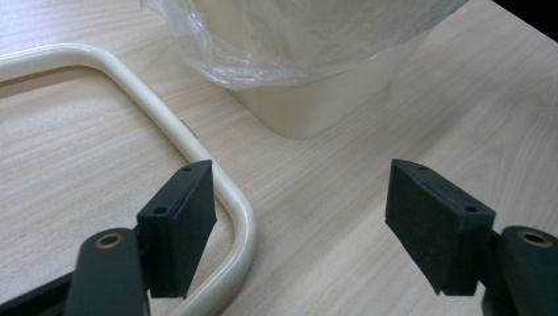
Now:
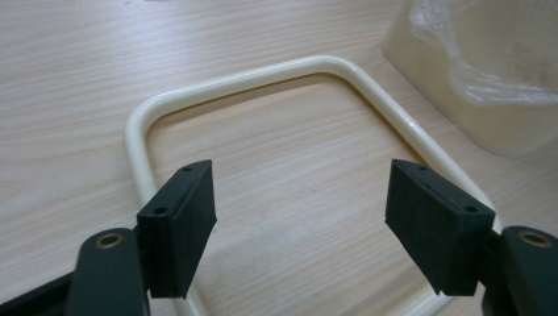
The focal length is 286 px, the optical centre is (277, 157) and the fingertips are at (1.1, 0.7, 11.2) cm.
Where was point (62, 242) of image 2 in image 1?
out of view
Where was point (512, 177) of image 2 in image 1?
[304, 160]
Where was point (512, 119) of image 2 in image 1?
[285, 99]
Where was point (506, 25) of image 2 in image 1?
out of view
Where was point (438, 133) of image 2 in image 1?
[225, 123]
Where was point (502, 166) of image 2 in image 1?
[294, 150]
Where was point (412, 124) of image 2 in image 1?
[172, 120]
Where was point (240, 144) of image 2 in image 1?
out of view
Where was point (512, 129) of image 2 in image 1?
[291, 110]
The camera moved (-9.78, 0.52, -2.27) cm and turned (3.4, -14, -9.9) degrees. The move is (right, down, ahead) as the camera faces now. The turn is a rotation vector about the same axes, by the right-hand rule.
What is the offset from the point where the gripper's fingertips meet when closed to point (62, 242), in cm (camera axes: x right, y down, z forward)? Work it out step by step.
Match in image 1: out of view, so can't triangulate
Depth ≈ 12.2 cm
Right of the camera = (x − centre x) × depth ÷ focal length = (62 − 277) × 12.2 ÷ 286 = -9.2 cm
Down from the camera = (y − centre y) × depth ÷ focal length = (242 − 157) × 12.2 ÷ 286 = 3.6 cm
Offset = (right, down, depth) − fingertips = (-9.2, 3.6, 12.2) − (1.1, 0.7, 11.2) = (-10.3, 2.9, 1.0) cm
Would the fingertips close on that exact spot? no
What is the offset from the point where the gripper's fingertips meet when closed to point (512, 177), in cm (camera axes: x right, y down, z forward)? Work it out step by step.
Match in image 1: (304, 160)
Lens distortion: small
With the camera's turn undone = (304, 160) rotated by (-3.4, 14, 9.9) degrees = (375, 189)
Parallax in x = 375 − 512 = -137 px
Pixels from centre = 375 − 277 = 98 px
Depth = (focal length × move right − pixels from centre × move ahead) ÷ parallax = (286 × (-9.78) − 98 × (-2.27)) ÷ (-137) = (-2797.08 − (-222.46)) ÷ (-137) = -2574.62 ÷ (-137) = 18.8 cm
Right of the camera ≈ 15.7 cm
Down from the camera ≈ 1.3 cm
Offset = (right, down, depth) − fingertips = (15.7, 1.3, 18.8) − (1.1, 0.7, 11.2) = (14.6, 0.6, 7.6) cm
Would the fingertips close on that exact spot? no
